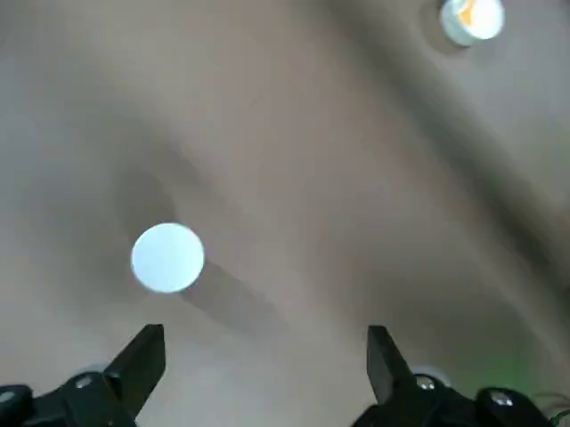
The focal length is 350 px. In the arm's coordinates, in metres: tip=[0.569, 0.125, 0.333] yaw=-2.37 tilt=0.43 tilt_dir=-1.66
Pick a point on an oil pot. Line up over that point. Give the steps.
Oil pot: pixel (167, 259)
Going straight down, the gripper lands at: (203, 290)
Offset right in the image ≈ -0.046 m
Offset up in the image ≈ 0.036 m
Image right, in the arm's axes = (cos(yaw), sin(yaw)) = (cos(-2.37), sin(-2.37)) = (-0.717, -0.697)
Image up, in the arm's axes = (-sin(yaw), cos(yaw)) = (0.697, -0.717)
Move = offset right × image right + offset up × image up = -0.046 × (-0.717, -0.697) + 0.036 × (0.697, -0.717) = (0.058, 0.006) m
Goal = tip + move = (0.569, 0.125) + (0.058, 0.006) = (0.627, 0.131) m
Distance to move = √(0.058² + 0.006²) = 0.058 m
Already lined up (within 0.02 m)? 0.058 ≥ 0.02, so no
